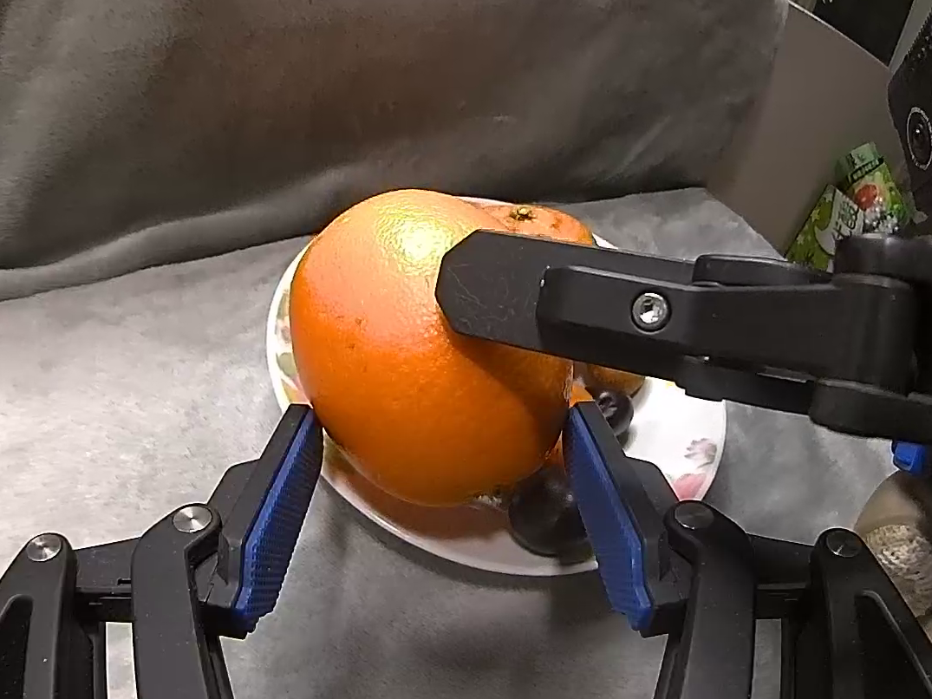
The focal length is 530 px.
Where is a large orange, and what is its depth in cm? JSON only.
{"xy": [441, 417], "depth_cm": 9.7}
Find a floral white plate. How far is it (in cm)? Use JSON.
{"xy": [677, 433], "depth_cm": 18.4}
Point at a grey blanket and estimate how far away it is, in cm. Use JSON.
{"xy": [61, 48], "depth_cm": 15.1}
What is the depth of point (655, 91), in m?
0.316
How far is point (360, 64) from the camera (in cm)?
22.3
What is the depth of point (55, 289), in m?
0.202
